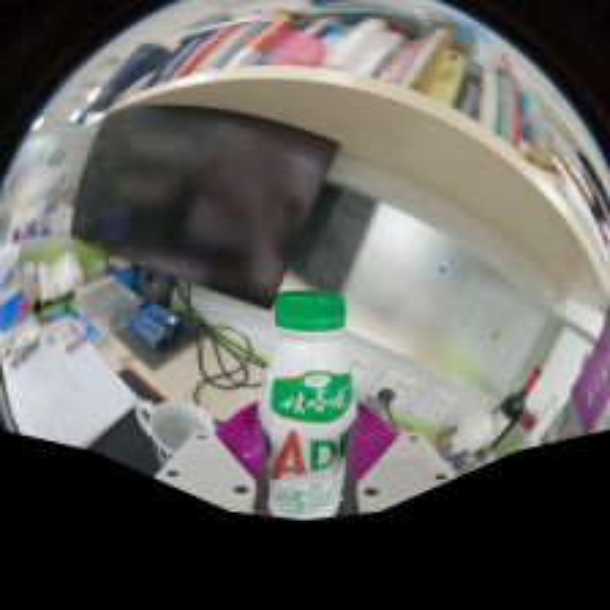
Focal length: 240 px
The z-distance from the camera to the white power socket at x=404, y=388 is 451 mm.
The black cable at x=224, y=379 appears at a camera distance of 442 mm.
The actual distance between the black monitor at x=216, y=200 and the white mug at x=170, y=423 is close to 347 mm.
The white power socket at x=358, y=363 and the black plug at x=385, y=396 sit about 95 mm from each other.
